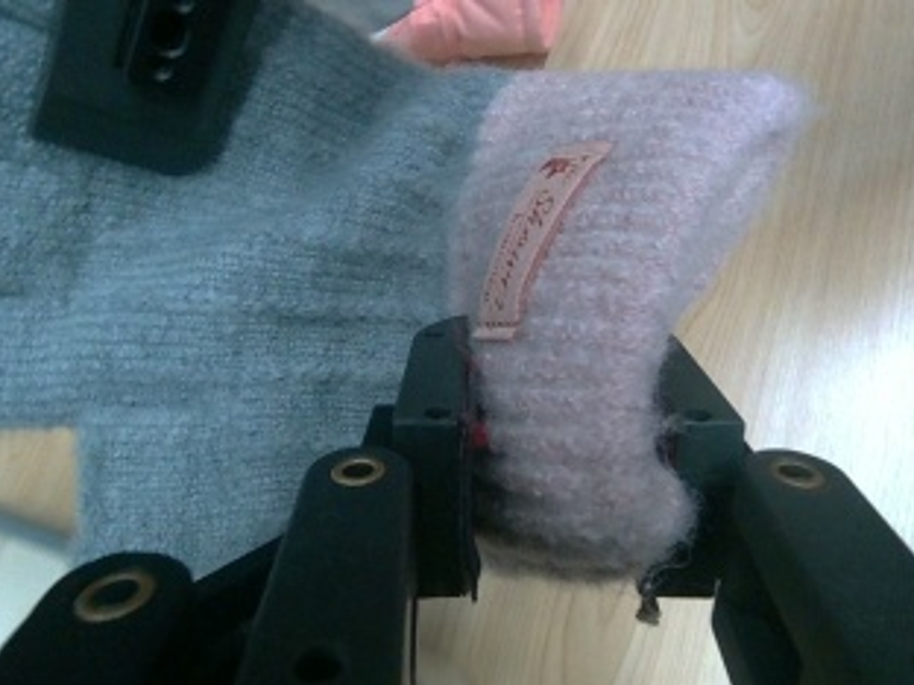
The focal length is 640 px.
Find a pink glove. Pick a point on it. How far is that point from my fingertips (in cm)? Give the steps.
Where the fingertips would meet: at (534, 394), depth ≈ 11.4 cm
Pink glove: at (452, 30), depth ≈ 29.8 cm
Forward = object depth - fingertip depth = 29.8 - 11.4 = 18.4 cm
Right of the fingertips ≈ -2.3 cm
Down from the fingertips ≈ -15.9 cm
Distance = √(forward² + right² + down²) = √(18.4² + (-2.3)² + (-15.9)²) = 24.4 cm
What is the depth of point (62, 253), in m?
0.105
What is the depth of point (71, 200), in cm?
10.2
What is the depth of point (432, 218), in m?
0.119
